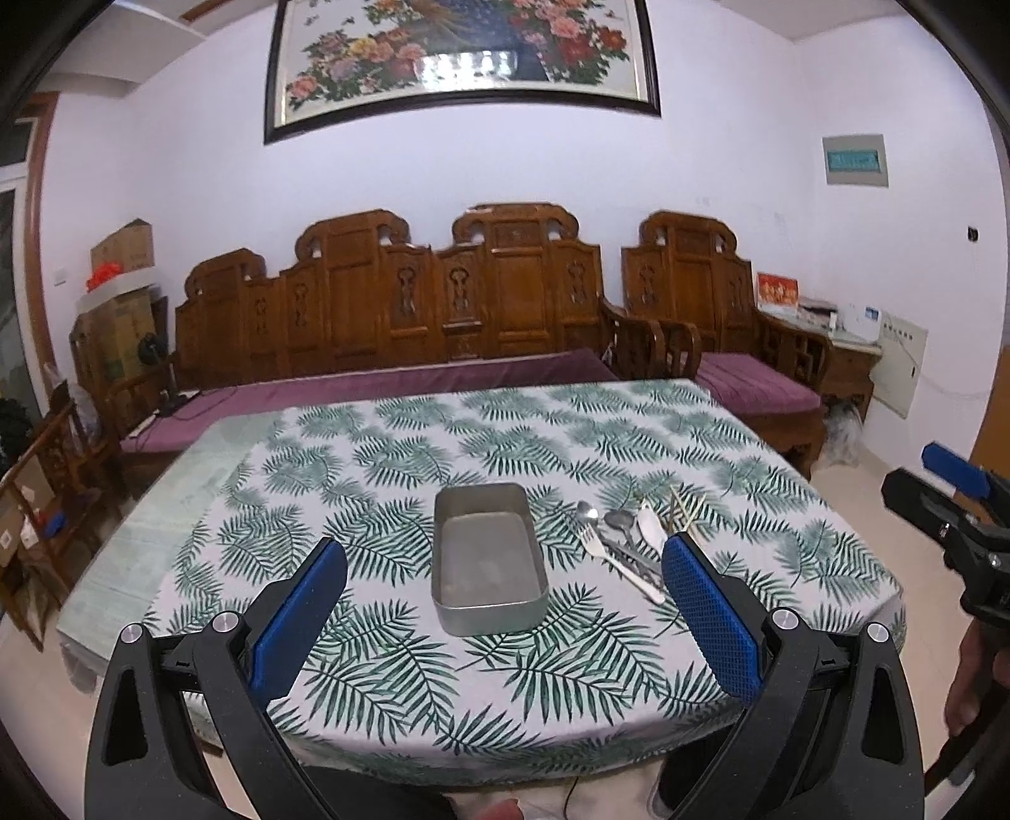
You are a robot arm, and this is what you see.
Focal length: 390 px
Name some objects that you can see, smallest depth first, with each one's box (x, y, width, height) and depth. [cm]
- gray metal tray: [432, 484, 117, 152], 44.7 cm
- white spoon: [636, 501, 31, 57], 48.9 cm
- white spoon: [578, 527, 87, 79], 49.1 cm
- metal spoon: [603, 510, 33, 34], 52.4 cm
- purple seat cushion: [122, 349, 494, 104], 106.5 cm
- purple seat cushion: [696, 353, 125, 63], 119.3 cm
- wooden sofa: [104, 204, 566, 285], 149.9 cm
- wooden armchair: [623, 211, 202, 267], 151.3 cm

